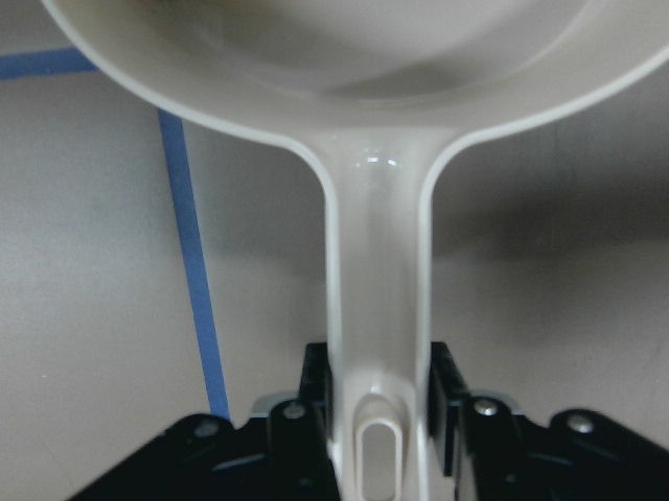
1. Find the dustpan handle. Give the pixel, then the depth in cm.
(378, 314), 15.2 cm
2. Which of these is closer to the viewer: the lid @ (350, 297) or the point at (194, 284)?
no lid in view
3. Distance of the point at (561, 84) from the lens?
16.0 cm
